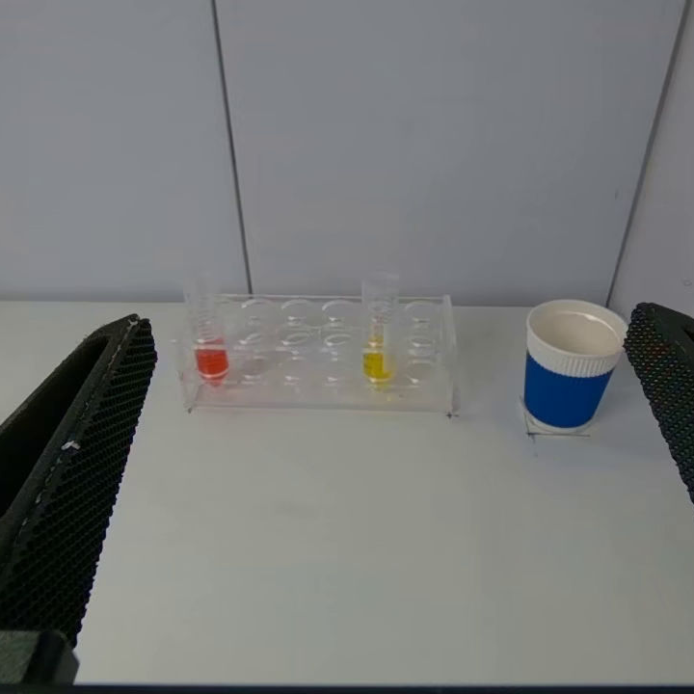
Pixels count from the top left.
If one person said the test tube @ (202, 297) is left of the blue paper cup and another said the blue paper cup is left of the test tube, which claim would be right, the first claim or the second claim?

The first claim

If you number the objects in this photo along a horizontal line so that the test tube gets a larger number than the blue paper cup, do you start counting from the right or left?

Right

